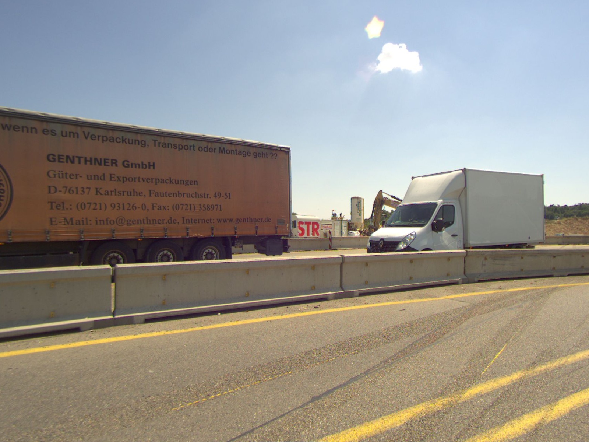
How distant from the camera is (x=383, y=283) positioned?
771cm

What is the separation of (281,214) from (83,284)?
26.2 feet

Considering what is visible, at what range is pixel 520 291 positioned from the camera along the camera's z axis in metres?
7.77

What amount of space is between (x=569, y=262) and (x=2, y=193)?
51.2 feet

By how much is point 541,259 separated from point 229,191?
963cm

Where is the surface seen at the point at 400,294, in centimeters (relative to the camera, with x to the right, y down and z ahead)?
(211, 141, 720)

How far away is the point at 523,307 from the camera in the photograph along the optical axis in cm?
628

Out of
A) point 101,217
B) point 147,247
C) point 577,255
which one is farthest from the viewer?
point 577,255

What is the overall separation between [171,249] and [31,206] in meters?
3.42

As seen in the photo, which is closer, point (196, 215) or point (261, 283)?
point (261, 283)

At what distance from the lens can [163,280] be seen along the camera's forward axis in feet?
17.7

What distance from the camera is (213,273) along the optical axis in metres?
5.75

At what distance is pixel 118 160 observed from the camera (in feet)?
31.0

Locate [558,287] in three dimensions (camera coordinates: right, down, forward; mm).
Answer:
(6061, 1463, 8318)

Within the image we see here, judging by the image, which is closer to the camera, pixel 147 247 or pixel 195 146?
pixel 147 247

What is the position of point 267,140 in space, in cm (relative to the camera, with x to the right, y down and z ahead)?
(-92, -260, 1219)

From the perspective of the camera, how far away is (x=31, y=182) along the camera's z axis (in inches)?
328

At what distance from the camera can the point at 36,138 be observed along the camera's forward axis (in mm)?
8414

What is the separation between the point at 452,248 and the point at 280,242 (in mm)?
5579

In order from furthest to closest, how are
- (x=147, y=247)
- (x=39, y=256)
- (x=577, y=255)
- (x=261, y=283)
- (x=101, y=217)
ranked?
(x=577, y=255)
(x=147, y=247)
(x=101, y=217)
(x=39, y=256)
(x=261, y=283)

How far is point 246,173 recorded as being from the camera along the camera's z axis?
38.1 feet

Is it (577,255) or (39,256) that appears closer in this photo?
(39,256)

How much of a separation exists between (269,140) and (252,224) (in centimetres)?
276
